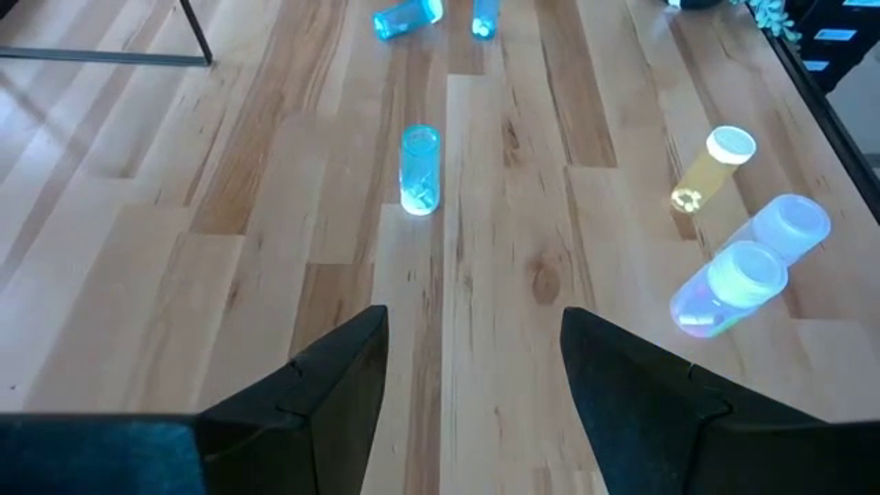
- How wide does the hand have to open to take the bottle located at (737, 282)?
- 3.2 cm.
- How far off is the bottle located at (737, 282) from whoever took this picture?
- 22.3 cm.
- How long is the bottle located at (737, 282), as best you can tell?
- 6.6 cm.
